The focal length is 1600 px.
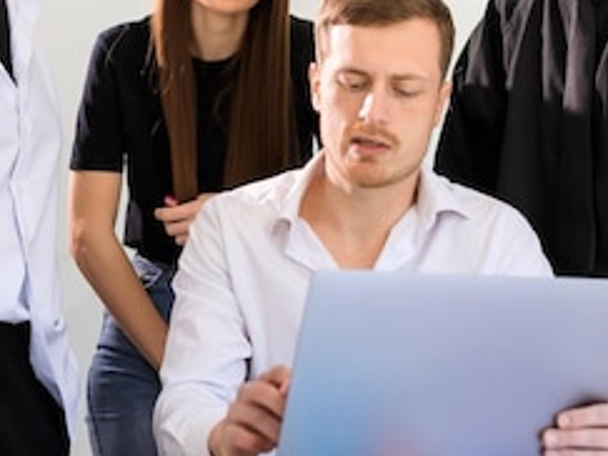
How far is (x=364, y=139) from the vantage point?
192 cm

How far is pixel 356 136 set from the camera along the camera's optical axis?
6.32 ft

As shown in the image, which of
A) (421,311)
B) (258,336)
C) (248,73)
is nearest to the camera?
(421,311)

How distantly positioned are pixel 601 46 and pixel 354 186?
1.36ft

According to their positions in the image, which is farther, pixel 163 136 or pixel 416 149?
pixel 163 136

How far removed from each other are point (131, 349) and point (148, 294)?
0.29 feet

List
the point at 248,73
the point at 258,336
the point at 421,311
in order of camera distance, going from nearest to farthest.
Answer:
the point at 421,311
the point at 258,336
the point at 248,73

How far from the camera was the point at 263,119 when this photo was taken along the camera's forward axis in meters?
2.36

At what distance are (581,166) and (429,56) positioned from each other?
10.6 inches

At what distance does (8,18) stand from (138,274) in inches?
21.1

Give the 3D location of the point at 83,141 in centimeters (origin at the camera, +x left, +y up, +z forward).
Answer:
(34, 13, 247)

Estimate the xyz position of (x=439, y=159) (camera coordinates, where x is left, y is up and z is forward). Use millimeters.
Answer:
(-194, 99, 2294)

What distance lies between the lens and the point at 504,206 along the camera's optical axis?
1987mm

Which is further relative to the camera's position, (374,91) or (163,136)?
(163,136)

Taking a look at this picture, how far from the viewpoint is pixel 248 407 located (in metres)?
1.49

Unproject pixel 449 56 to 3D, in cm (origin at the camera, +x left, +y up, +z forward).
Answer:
(-19, 22, 204)

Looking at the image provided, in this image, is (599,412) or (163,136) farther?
(163,136)

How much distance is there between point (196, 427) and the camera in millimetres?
1701

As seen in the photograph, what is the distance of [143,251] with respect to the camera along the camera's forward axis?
2.48 meters

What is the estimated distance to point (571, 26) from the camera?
6.99 ft

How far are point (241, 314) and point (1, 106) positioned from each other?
1.34ft

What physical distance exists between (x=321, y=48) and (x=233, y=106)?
38cm

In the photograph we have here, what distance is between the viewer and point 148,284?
2.48 metres
